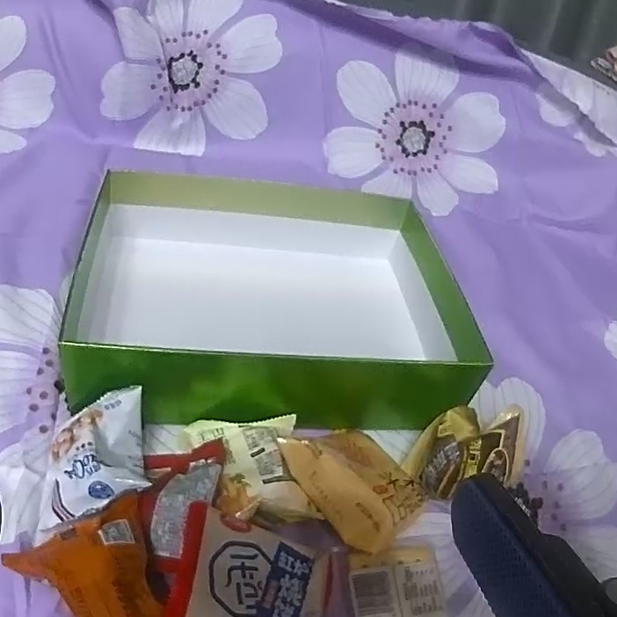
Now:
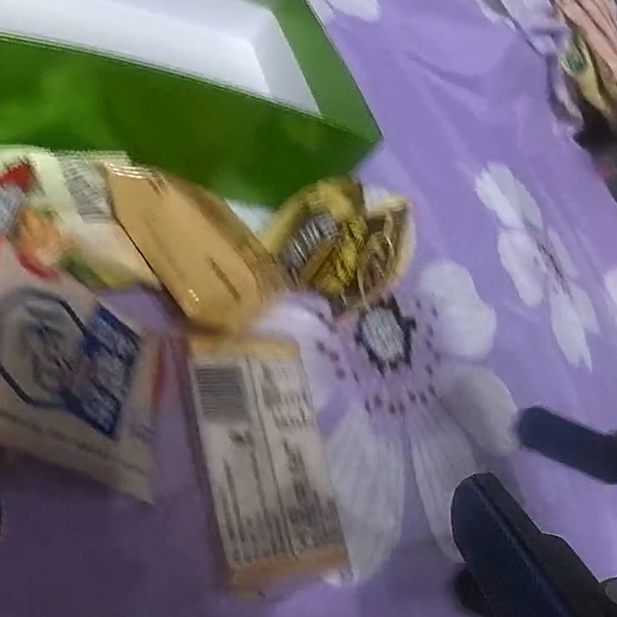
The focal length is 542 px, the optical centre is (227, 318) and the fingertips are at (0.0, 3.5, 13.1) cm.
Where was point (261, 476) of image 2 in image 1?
out of view
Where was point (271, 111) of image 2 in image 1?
[401, 366]
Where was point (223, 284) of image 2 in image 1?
[369, 520]
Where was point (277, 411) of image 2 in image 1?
[414, 602]
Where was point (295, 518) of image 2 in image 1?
out of view
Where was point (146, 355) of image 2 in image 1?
[317, 572]
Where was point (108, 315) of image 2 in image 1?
[288, 548]
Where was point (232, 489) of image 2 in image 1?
out of view
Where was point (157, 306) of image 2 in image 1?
[324, 532]
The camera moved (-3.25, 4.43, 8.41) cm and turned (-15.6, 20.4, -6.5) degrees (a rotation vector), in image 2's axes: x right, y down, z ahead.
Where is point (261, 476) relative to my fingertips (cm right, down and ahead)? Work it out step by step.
In image 1: out of view, so can't triangulate
Depth by eye ≈ 19.7 cm
Right of the camera ≈ 1.3 cm
Down from the camera ≈ 5.9 cm
From the fingertips = (right, down, depth) − fingertips = (1.3, 5.9, 19.7) − (0.0, 3.5, 13.1) = (1.3, 2.4, 6.6) cm
Between the fingers? no
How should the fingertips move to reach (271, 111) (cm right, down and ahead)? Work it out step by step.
In image 1: (401, 366)
Lens distortion: too large to triangulate
Depth by eye ≈ 24.0 cm
Right of the camera ≈ 2.0 cm
Down from the camera ≈ -9.7 cm
From the fingertips = (right, down, depth) − fingertips = (2.0, -9.7, 24.0) − (0.0, 3.5, 13.1) = (2.0, -13.2, 10.9) cm
Between the fingers? no
